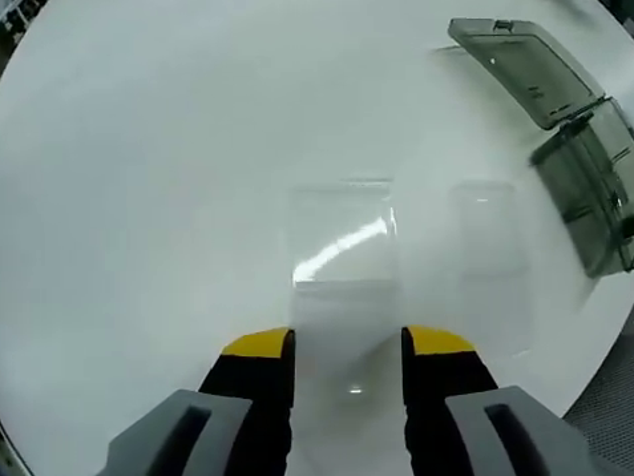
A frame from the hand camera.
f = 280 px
- I'm checking: the spot at pixel 174,4 further than 0.11 m from the camera?
A. Yes
B. No
- A
- Less than 0.1 m between the lens and the spot at pixel 218,153?
A. Yes
B. No
- B
- Which is closer to where the photo was taken from, the spot at pixel 550,305 or the spot at pixel 503,41?
A. the spot at pixel 550,305
B. the spot at pixel 503,41
- A
- Say the depth of the spot at pixel 440,294.
A. 0.06 m
B. 0.14 m
- B
- What's the 3D distance the spot at pixel 550,305 to the spot at pixel 158,125?
A. 0.29 m
B. 1.32 m
C. 0.14 m
D. 0.62 m
- A
- How far is the spot at pixel 503,41 away from the spot at pixel 174,4?
A. 0.34 m
B. 0.22 m
C. 0.51 m
D. 0.77 m
- A
